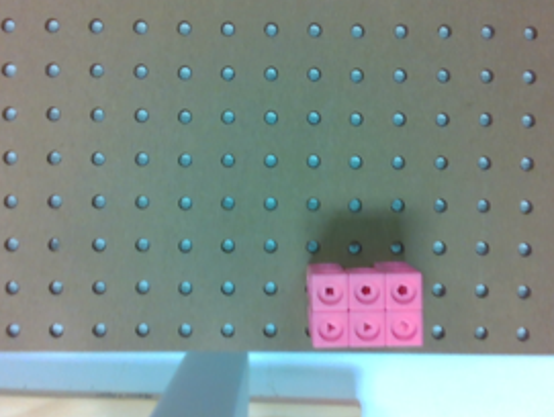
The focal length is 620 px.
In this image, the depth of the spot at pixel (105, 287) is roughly thirty-seven centimetres.
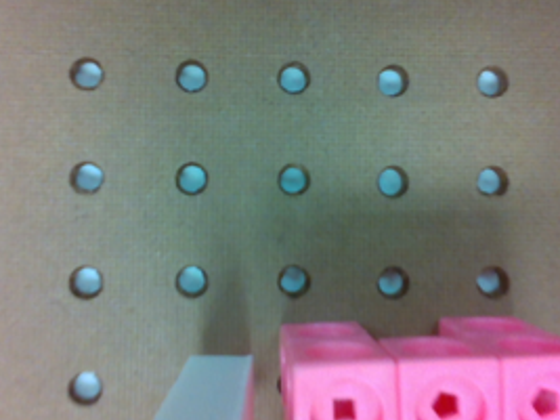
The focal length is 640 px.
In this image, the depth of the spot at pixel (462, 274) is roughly sixteen centimetres.
